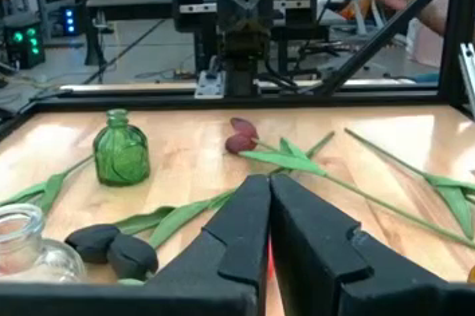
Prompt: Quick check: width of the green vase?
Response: 6 cm

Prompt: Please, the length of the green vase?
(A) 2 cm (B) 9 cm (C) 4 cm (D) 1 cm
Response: B

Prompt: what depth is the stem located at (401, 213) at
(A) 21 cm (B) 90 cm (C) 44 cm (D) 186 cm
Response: C

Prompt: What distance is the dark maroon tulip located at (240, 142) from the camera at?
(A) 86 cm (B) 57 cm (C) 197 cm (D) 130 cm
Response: B

